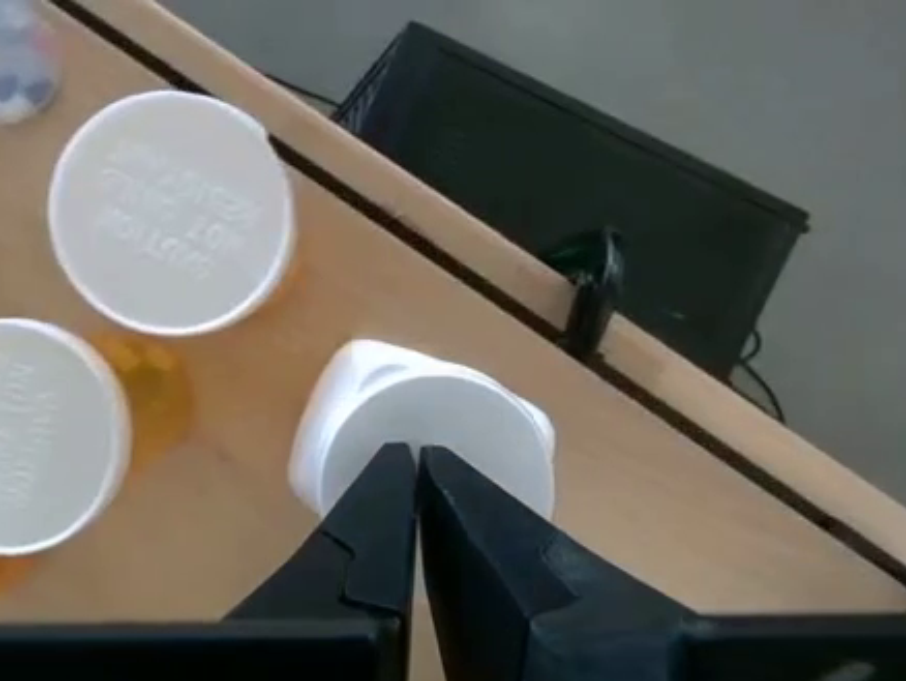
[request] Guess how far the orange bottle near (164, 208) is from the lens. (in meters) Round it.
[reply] 0.12 meters.
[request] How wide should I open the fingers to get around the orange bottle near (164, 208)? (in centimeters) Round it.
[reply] 4 centimeters.
